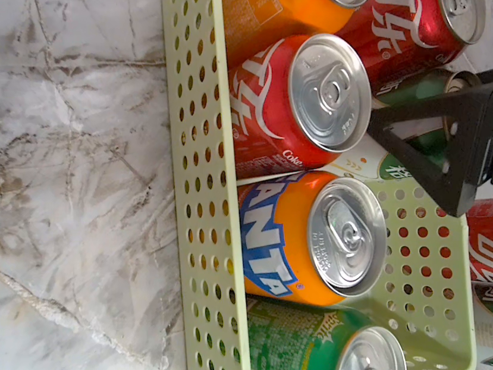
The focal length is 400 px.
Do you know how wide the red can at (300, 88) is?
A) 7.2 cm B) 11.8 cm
A) 7.2 cm

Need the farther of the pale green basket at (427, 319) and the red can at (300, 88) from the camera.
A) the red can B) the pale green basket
B) the pale green basket

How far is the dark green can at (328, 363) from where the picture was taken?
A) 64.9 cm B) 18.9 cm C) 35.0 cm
B) 18.9 cm

